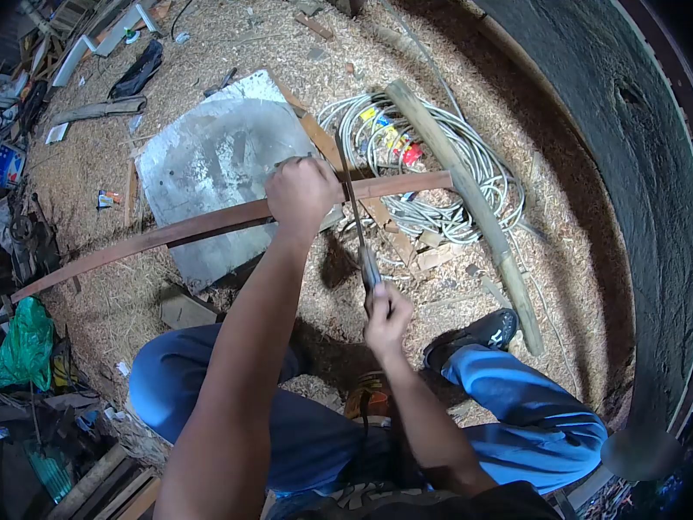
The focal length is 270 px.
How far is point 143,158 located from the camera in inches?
14.83

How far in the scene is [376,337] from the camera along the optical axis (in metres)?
0.37

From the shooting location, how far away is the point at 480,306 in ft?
2.04

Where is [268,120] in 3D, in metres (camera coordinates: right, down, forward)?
(-0.131, -0.241, 0.400)

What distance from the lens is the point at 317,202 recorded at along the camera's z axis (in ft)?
1.20

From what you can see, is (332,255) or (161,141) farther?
(332,255)

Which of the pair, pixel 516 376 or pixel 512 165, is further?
pixel 512 165

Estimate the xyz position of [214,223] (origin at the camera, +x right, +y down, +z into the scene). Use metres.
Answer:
(-0.213, -0.061, 0.395)

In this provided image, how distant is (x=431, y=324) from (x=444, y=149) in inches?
16.47

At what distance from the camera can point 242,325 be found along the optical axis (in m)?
0.23

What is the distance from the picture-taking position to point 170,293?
0.62 m

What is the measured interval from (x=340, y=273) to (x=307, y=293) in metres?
0.10

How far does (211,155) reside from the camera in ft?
1.29

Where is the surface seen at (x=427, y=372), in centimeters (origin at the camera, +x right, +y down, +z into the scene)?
(21.9, 29.9, 64.7)

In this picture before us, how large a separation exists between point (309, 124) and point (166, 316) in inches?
25.88

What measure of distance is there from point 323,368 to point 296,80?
0.76m

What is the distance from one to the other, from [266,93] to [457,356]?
669 millimetres

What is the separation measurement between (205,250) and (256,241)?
0.09 meters

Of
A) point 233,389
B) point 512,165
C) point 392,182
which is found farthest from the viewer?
point 512,165

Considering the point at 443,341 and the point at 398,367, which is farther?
the point at 443,341

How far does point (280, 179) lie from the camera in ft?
1.17

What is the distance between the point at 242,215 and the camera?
40.0cm

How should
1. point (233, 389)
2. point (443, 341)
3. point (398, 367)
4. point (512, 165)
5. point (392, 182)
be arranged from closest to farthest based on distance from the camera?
point (233, 389) → point (398, 367) → point (392, 182) → point (512, 165) → point (443, 341)
